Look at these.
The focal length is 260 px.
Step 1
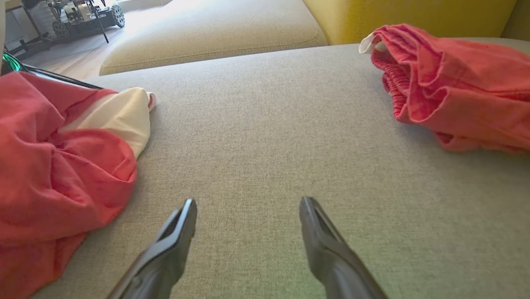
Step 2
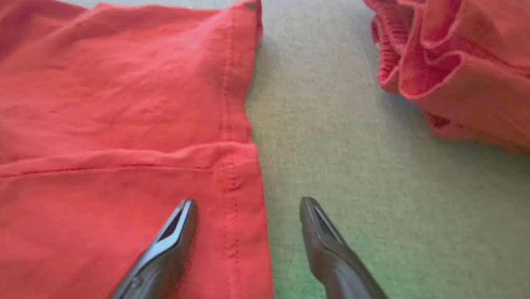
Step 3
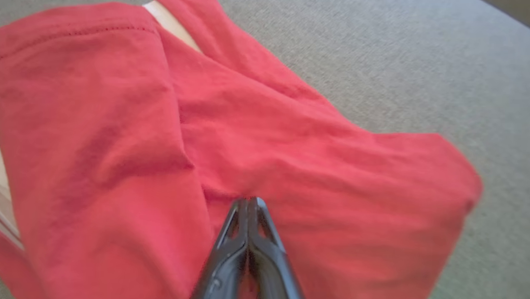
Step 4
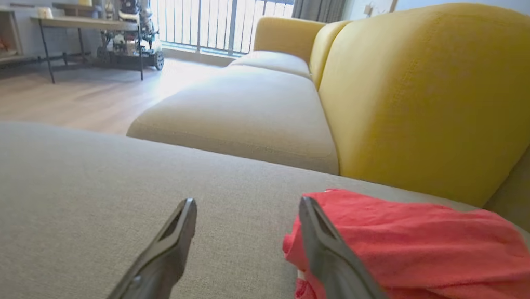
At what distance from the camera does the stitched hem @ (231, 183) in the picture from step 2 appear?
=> It's 108 mm away.
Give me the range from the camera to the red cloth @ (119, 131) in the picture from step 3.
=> 103 mm.
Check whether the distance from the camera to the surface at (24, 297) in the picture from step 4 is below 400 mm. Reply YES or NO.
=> YES
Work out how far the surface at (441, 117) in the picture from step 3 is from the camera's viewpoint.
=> Around 152 mm.
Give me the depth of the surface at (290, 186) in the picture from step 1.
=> It's about 171 mm away.
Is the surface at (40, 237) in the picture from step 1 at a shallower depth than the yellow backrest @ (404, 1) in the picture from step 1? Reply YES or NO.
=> YES
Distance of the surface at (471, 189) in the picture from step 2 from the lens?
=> Looks like 129 mm.
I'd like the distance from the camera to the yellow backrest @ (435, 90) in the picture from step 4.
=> 511 mm from the camera.
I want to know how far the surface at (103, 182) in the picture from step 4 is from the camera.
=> I'd say 303 mm.
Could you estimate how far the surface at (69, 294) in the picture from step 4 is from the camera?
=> The camera is 174 mm from the surface at (69, 294) in the picture from step 4.
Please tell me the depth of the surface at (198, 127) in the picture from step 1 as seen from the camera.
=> About 231 mm.
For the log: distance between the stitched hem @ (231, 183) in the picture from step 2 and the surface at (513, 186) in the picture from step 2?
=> roughly 140 mm
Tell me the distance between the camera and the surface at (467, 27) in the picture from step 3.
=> It's about 193 mm away.
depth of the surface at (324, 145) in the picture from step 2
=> Somewhere near 137 mm.
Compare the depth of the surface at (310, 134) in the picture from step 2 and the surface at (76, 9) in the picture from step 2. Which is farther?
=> The surface at (76, 9) in the picture from step 2.
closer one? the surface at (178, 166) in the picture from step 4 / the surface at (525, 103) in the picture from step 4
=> The surface at (178, 166) in the picture from step 4 is closer to the camera.
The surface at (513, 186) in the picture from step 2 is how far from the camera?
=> 132 mm, roughly.
